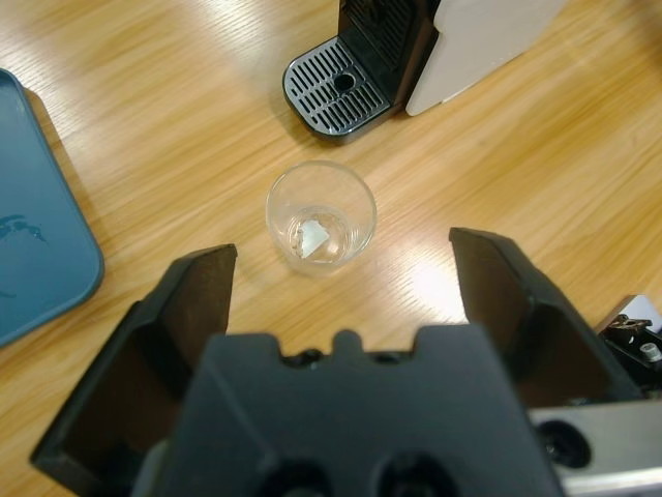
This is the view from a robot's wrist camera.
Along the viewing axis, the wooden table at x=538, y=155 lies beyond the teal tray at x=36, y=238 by 0.06m.
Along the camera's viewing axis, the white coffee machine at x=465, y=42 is 0.23m out.
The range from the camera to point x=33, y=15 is 0.28m.
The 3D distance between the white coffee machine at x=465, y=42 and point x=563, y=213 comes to 0.19m.
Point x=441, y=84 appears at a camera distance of 0.27m.
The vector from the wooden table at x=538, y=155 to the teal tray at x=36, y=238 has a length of 0.47m.
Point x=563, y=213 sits 0.31m from the camera.
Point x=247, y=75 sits 0.29m from the camera.
